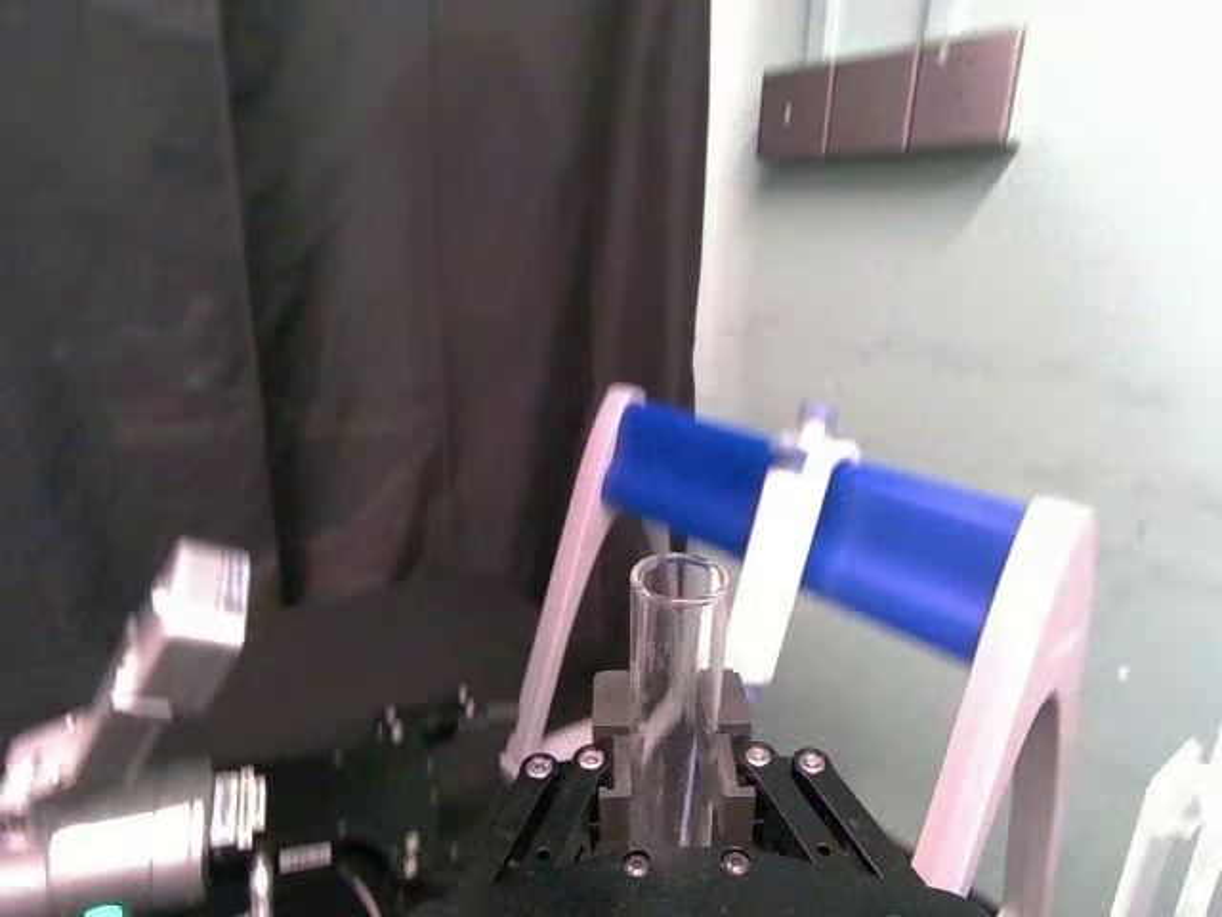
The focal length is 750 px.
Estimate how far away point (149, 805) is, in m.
0.304
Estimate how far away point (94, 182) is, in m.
0.559
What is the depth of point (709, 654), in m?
0.138
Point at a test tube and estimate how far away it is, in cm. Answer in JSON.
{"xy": [655, 822], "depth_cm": 14.0}
